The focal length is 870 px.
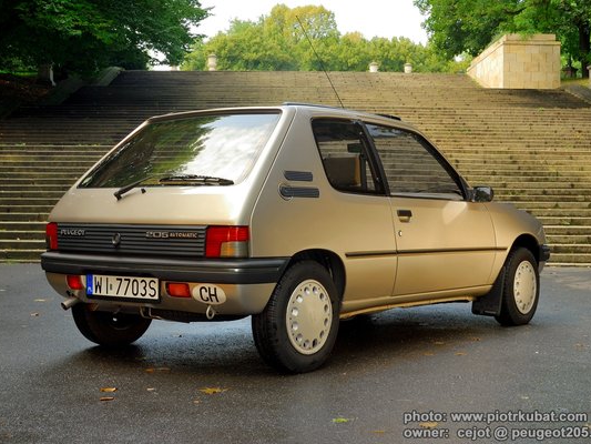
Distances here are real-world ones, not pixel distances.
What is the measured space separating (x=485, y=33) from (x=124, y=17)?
27.5m

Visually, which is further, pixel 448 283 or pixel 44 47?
pixel 44 47

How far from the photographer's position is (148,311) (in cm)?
545

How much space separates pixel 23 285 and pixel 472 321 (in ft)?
18.2

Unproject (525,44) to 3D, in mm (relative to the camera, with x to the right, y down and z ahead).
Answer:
(10815, -8333, 41250)

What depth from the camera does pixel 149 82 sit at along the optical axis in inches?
1434

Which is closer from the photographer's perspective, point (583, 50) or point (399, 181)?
point (399, 181)

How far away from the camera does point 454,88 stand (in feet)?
123

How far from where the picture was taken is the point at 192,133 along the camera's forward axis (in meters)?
5.91

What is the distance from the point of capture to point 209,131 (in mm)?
5837

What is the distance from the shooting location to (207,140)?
5.74 meters

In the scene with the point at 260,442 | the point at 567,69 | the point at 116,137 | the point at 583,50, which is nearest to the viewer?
the point at 260,442

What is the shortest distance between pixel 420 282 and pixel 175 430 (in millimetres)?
2817

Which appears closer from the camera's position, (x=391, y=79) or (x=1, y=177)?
(x=1, y=177)

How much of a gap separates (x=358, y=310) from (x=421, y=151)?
5.09 feet

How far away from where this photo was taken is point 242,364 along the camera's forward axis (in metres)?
5.78

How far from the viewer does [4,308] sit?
857 cm

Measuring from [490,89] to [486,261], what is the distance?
31.2 metres

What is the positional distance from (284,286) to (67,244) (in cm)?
156

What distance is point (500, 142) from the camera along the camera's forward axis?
24.5 metres

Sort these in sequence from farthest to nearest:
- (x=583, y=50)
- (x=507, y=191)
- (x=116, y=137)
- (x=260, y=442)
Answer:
(x=583, y=50) → (x=116, y=137) → (x=507, y=191) → (x=260, y=442)

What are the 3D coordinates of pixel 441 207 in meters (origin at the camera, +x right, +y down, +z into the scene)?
(1.12, -0.11, 6.70)

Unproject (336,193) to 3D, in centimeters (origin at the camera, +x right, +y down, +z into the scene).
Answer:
(27, -19, 574)
